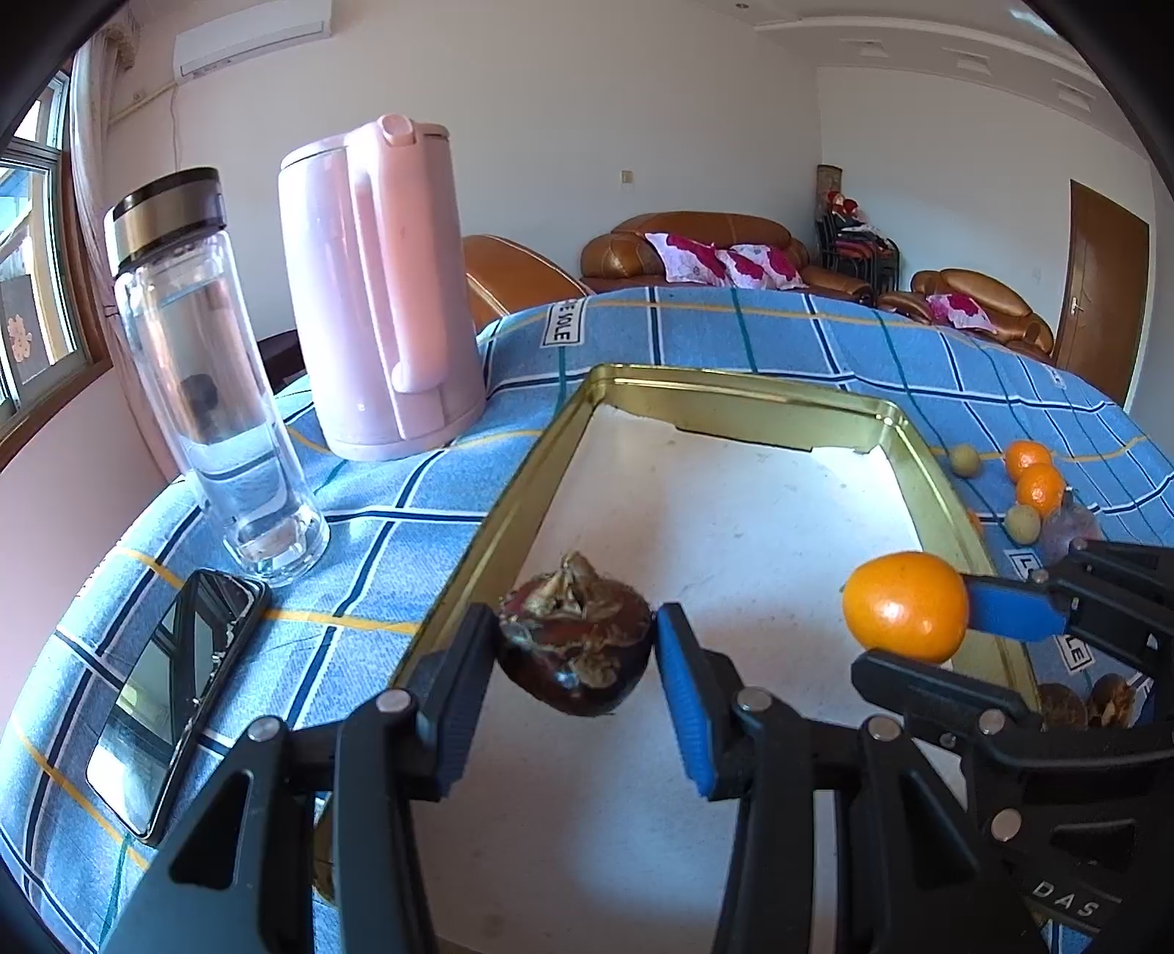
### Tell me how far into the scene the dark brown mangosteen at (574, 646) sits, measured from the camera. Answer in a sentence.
The scene depth at the dark brown mangosteen at (574, 646) is 10.1 centimeters.

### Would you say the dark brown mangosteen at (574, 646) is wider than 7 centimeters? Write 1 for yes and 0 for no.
0

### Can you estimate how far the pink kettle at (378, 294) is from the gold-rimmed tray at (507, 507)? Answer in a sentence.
The gold-rimmed tray at (507, 507) and the pink kettle at (378, 294) sit about 14.5 centimeters from each other.

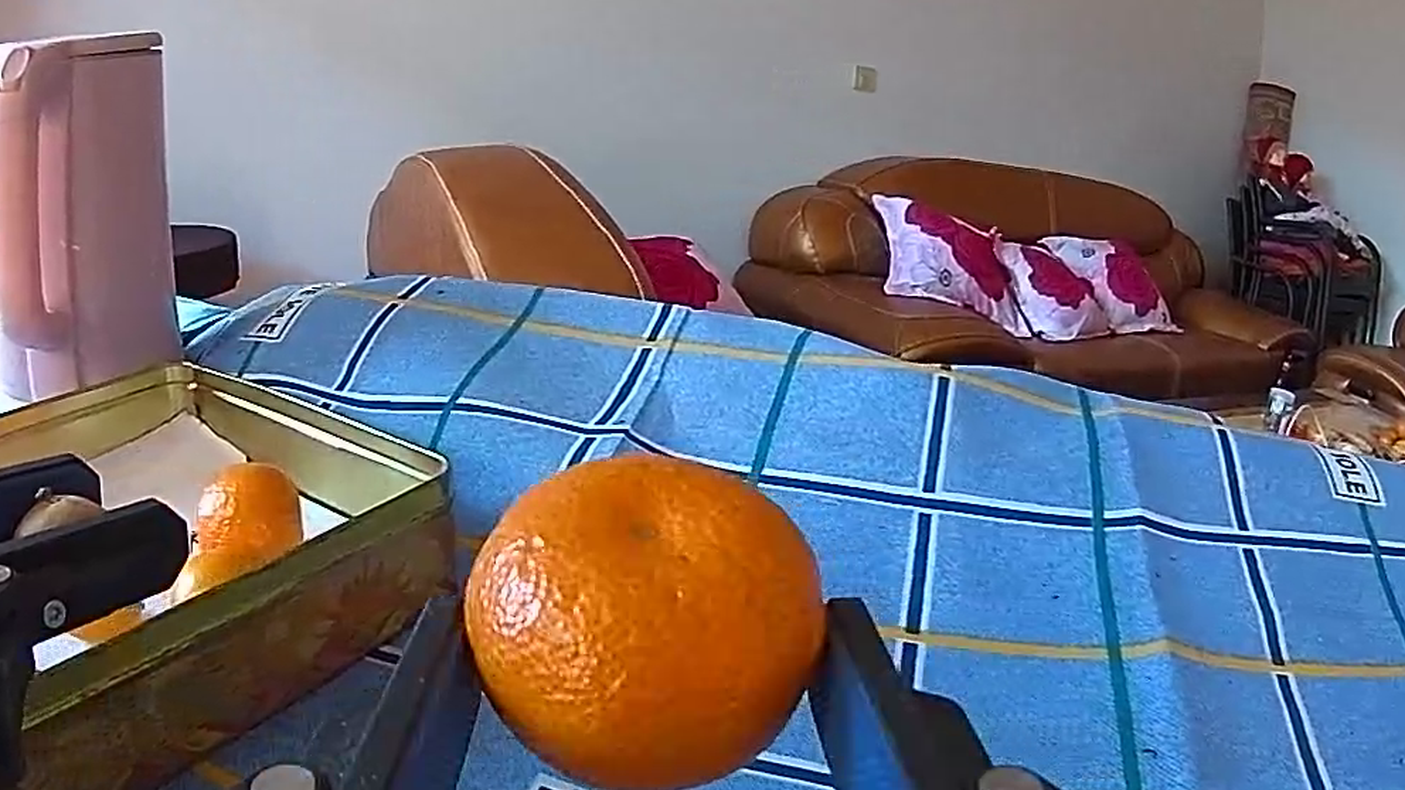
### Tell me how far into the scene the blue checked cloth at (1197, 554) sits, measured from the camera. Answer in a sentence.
The scene depth at the blue checked cloth at (1197, 554) is 31.6 centimeters.

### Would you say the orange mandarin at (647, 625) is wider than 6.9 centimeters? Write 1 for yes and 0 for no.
0

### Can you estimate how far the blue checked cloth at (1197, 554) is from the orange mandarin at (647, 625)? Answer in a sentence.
The orange mandarin at (647, 625) and the blue checked cloth at (1197, 554) sit about 32.9 centimeters from each other.

